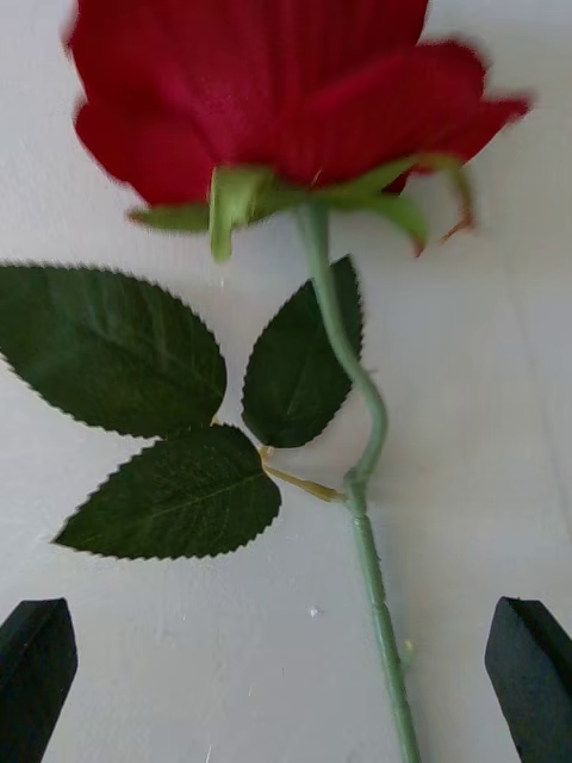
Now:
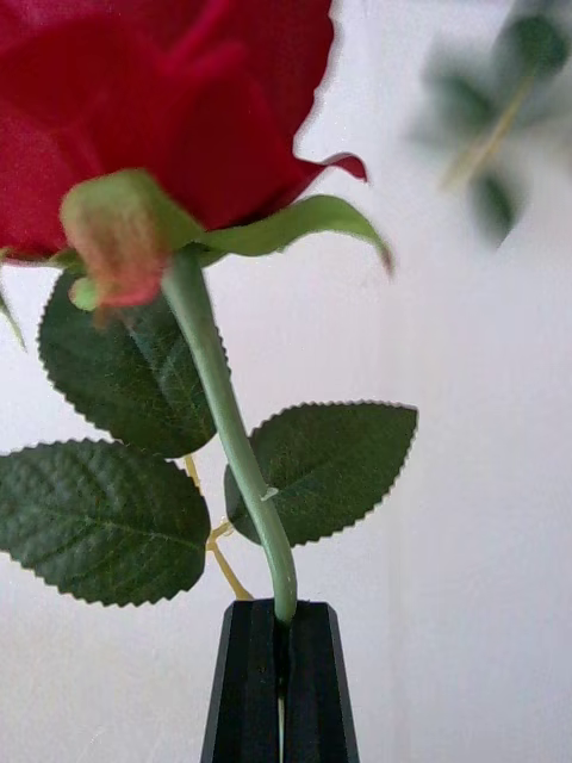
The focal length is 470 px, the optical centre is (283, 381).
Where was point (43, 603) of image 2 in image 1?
out of view
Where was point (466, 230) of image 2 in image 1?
out of view
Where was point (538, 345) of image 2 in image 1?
out of view
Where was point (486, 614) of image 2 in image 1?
out of view
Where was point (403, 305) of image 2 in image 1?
out of view
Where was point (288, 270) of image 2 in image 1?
out of view
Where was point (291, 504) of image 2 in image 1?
moved
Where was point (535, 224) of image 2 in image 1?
out of view
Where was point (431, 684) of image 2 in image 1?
out of view
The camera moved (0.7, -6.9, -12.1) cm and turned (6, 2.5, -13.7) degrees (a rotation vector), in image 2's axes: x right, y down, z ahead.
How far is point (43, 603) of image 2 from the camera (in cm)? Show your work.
Match in image 1: out of view, so can't triangulate
Depth by eye ~ 25.2 cm
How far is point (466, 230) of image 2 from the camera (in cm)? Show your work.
Match in image 1: out of view, so can't triangulate
Depth by eye ~ 28.4 cm
